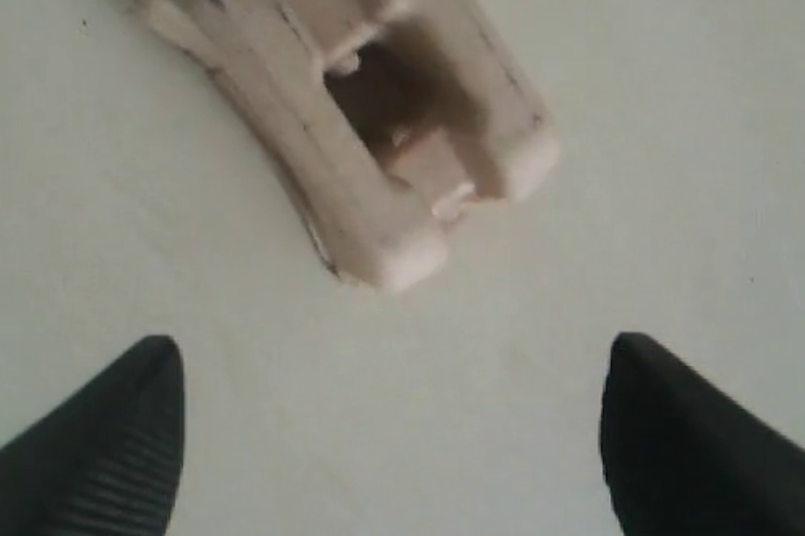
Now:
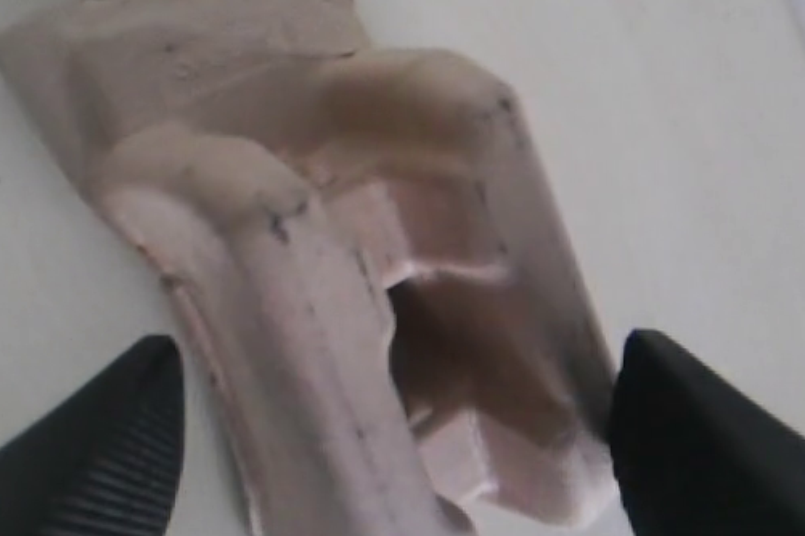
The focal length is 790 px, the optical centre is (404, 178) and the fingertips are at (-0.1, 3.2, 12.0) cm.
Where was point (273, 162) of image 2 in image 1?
out of view
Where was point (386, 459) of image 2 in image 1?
[330, 144]
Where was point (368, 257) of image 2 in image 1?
[289, 10]
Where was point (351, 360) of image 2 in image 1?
[287, 80]
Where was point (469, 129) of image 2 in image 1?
out of view
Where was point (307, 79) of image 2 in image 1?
out of view
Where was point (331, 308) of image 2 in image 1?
[266, 48]
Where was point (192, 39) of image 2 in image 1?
out of view
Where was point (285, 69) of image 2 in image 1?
out of view
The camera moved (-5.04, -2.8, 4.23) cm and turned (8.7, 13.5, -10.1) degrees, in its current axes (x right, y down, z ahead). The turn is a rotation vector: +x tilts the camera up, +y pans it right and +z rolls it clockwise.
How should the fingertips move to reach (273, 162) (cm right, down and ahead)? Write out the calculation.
Same point in image 1: out of view, so can't triangulate
Estimated depth ≈ 11.1 cm
Right of the camera = (x − centre x) × depth ÷ focal length = (273 − 404) × 11.1 ÷ 790 = -1.8 cm
Down from the camera = (y − centre y) × depth ÷ focal length = (162 − 178) × 11.1 ÷ 790 = -0.2 cm
Offset = (right, down, depth) − fingertips = (-1.8, -0.2, 11.1) − (-0.1, 3.2, 12.0) = (-1.7, -3.4, -0.9) cm
Between the fingers? no
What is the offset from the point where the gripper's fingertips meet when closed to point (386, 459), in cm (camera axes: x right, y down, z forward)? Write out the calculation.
Same point in image 1: (330, 144)
Lens distortion: small
With the camera's turn undone = (330, 144) rotated by (-8.7, -13.5, 10.1) degrees = (131, 235)
Shift in x = 131 − 386 = -255 px
Pixels from centre = 131 − 404 = -273 px
Depth = (focal length × move right − pixels from centre × move ahead) ÷ shift = (790 × (-5.04) − (-273) × 4.23) ÷ (-255) = (-3981.6 − (-1154.79)) ÷ (-255) = -2826.81 ÷ (-255) = 11.1 cm
Right of the camera = (x − centre x) × depth ÷ focal length = (386 − 404) × 11.1 ÷ 790 = -0.3 cm
Down from the camera = (y − centre y) × depth ÷ focal length = (459 − 178) × 11.1 ÷ 790 = 3.9 cm
Offset = (right, down, depth) − fingertips = (-0.3, 3.9, 11.1) − (-0.1, 3.2, 12.0) = (-0.2, 0.7, -0.9) cm
Between the fingers? yes
